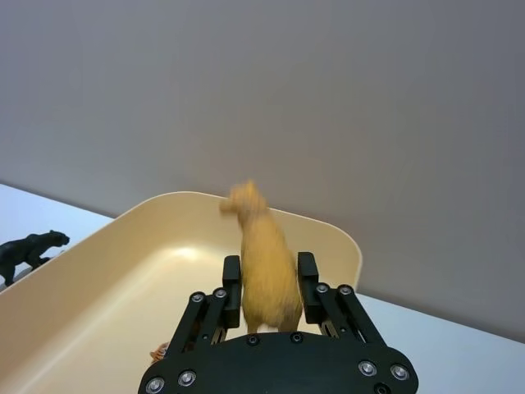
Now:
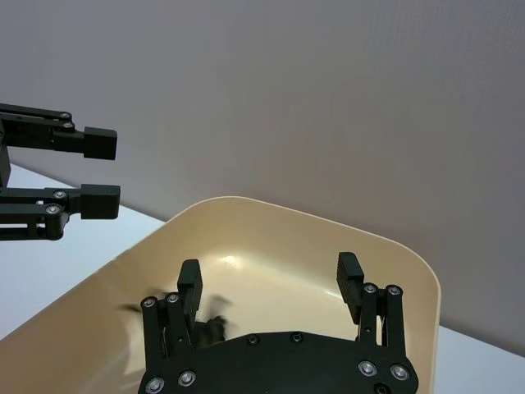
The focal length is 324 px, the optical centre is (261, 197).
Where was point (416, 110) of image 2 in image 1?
[329, 103]
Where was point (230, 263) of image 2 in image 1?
[184, 255]
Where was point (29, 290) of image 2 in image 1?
out of view
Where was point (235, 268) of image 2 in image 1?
[189, 260]
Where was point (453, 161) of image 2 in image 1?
[363, 146]
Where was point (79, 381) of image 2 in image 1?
[33, 369]
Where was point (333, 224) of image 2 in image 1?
[272, 210]
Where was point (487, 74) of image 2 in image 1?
[379, 71]
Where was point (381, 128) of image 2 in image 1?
[303, 121]
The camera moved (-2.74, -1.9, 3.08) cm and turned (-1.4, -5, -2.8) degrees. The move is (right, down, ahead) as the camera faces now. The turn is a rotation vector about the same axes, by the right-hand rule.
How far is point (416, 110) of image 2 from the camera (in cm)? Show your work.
Same point in image 1: (329, 103)
Lens distortion: small
Without the rotation = (329, 103) rotated by (1.4, 5, 2.8) degrees = (365, 96)
Disparity in x = 365 - 416 = -51 px
Pixels from centre = 365 - 261 = 104 px
Depth = (focal length * move right - pixels from centre * move ahead) / disparity = (324 * (-2.74) - 104 * 3.08) / (-51) = (-887.76 - 320.32) / (-51) = -1208.08 / (-51) = 23.7 cm
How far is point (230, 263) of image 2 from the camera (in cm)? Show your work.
Same point in image 1: (184, 255)
Lens distortion: small
Without the rotation = (184, 255) rotated by (1.4, 5, 2.8) degrees = (211, 243)
Disparity in y = 243 - 263 = -20 px
Pixels from centre = 243 - 197 = 46 px
Depth = (focal length * move down - pixels from centre * move ahead) / disparity = (324 * (-1.9) - 46 * 3.08) / (-20) = (-615.6 - 141.68) / (-20) = -757.28 / (-20) = 37.9 cm
